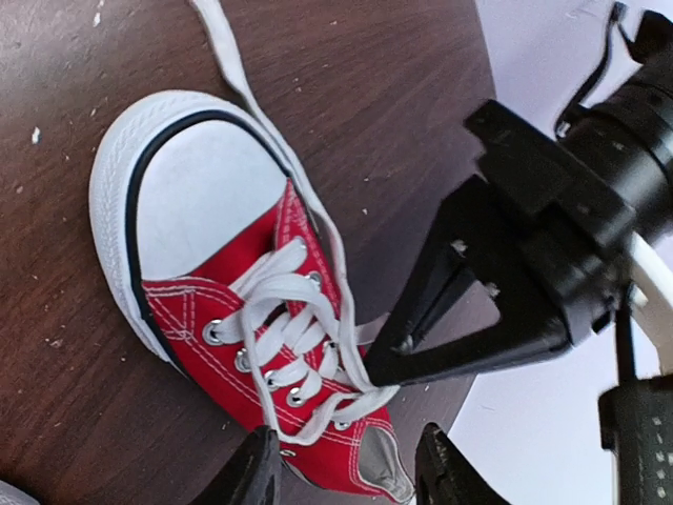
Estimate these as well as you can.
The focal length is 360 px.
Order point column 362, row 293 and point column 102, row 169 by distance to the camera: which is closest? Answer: point column 102, row 169
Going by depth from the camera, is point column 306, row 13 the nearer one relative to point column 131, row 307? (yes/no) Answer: no
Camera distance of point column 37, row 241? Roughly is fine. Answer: 9 cm
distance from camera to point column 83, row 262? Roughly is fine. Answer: 11 cm
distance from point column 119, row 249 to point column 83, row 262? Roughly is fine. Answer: 4 cm
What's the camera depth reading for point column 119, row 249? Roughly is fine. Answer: 9 cm
